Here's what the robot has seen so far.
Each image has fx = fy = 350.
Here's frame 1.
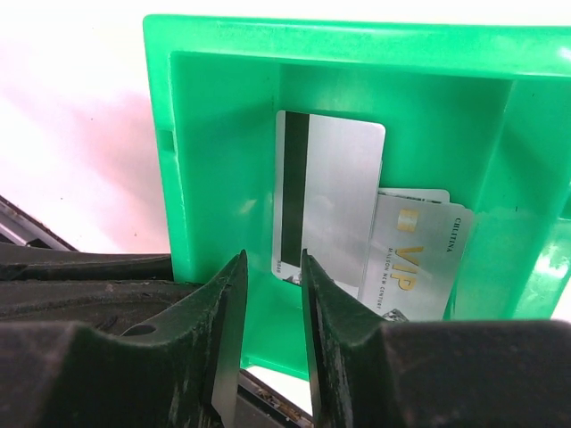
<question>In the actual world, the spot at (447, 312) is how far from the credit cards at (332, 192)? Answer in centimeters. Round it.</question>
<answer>9 cm</answer>
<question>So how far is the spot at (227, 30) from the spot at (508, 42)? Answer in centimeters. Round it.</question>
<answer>6 cm</answer>
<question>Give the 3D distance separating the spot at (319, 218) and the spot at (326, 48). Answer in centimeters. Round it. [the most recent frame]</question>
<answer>11 cm</answer>
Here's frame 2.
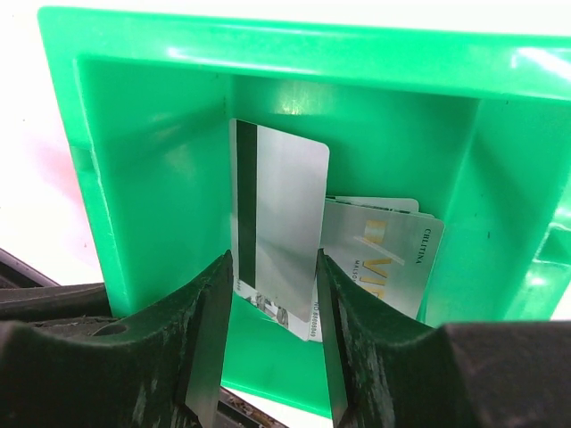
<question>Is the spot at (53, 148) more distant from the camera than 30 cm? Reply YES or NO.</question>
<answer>NO</answer>
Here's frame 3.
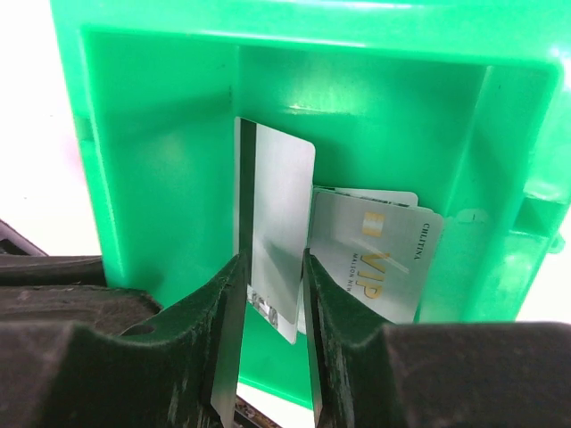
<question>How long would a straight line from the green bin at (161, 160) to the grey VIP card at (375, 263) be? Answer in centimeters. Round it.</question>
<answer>10 cm</answer>
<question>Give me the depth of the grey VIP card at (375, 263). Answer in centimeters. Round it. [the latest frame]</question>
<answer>16 cm</answer>
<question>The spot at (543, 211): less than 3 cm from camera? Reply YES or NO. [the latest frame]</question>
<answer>NO</answer>
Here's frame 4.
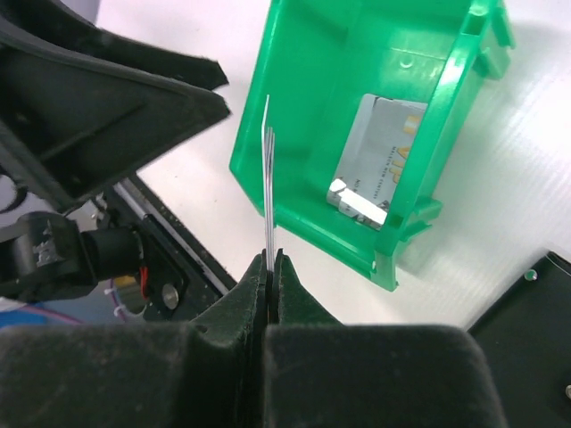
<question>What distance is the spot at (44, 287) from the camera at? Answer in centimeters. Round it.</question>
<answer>34 cm</answer>
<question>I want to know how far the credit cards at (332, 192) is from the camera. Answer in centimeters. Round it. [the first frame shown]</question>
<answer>18 cm</answer>
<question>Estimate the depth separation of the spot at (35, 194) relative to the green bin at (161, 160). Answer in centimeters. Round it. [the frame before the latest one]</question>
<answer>13 cm</answer>
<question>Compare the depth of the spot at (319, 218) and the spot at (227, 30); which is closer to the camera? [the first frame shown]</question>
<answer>The spot at (227, 30)</answer>
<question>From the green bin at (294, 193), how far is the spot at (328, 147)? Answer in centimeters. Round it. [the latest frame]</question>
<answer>4 cm</answer>
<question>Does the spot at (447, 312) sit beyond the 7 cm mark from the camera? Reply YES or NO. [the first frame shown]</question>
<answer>YES</answer>
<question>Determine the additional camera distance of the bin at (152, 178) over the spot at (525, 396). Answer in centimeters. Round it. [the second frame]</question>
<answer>8 cm</answer>
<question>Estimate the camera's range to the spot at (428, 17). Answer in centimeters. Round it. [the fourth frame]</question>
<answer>22 cm</answer>
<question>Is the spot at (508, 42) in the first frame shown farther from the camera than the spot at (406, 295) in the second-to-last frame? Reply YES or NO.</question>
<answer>NO</answer>
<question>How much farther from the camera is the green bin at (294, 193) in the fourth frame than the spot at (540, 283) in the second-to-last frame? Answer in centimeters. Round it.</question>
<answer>13 cm</answer>
